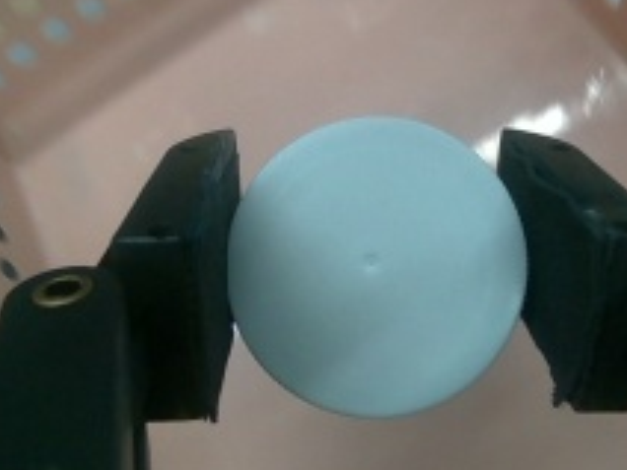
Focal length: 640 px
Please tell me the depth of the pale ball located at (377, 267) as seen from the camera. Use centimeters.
About 9.4cm.

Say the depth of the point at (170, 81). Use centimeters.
About 24.1cm.

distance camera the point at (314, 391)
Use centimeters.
About 9.3cm.

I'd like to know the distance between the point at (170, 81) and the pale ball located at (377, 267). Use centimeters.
About 17.2cm.

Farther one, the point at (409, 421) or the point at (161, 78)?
The point at (161, 78).

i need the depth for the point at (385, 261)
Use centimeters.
About 9.4cm.

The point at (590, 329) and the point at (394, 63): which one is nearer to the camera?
The point at (590, 329).

